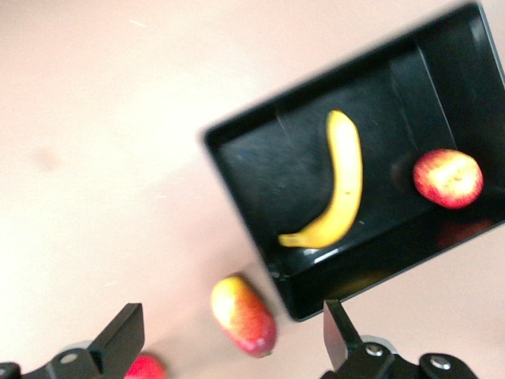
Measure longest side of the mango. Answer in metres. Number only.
0.117
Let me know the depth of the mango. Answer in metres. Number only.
0.397
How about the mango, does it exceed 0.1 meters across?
no
